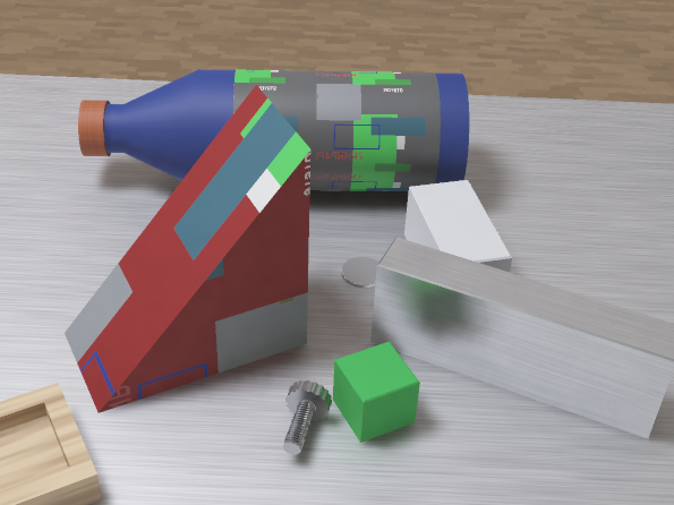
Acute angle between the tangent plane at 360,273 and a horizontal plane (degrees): 0 deg
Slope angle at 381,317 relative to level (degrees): 90 deg
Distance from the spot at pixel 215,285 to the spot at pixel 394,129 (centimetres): 14.8 cm
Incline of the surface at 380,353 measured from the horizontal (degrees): 0 deg
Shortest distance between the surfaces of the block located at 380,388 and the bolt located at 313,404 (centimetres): 0.4 cm
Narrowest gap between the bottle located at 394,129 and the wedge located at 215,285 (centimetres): 4.9 cm
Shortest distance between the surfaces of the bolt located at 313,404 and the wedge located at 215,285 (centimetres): 3.1 cm
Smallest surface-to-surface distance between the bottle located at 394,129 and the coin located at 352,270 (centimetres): 4.4 cm
